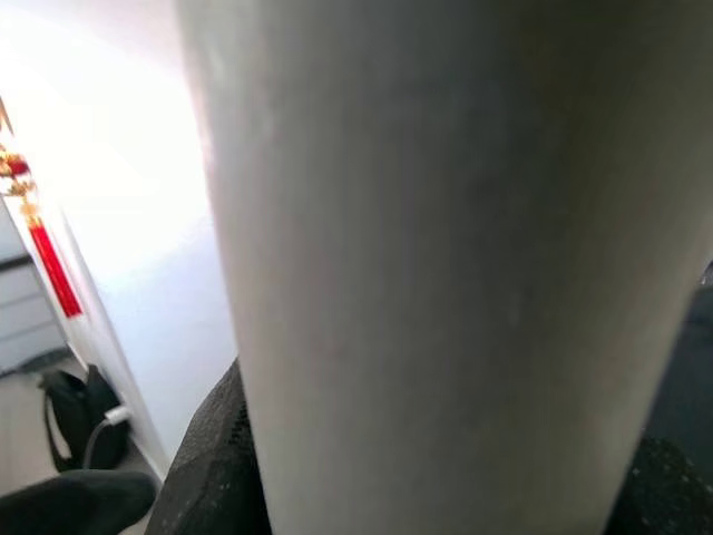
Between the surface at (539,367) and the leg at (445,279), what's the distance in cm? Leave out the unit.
1.6
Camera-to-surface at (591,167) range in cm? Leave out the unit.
4.2
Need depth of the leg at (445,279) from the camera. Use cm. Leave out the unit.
4.6
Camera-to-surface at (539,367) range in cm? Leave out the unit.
5.1
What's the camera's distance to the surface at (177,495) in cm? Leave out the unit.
5.8
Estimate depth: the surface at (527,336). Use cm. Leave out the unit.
4.9
